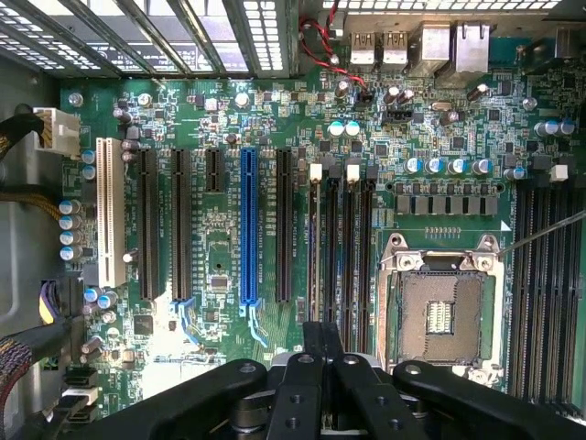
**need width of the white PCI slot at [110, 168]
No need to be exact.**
14 millimetres.

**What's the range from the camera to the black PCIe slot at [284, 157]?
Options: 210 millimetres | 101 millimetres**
210 millimetres

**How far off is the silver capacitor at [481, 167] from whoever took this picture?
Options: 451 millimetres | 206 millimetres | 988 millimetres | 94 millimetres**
206 millimetres

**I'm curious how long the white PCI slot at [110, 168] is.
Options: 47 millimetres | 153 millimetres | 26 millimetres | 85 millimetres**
85 millimetres

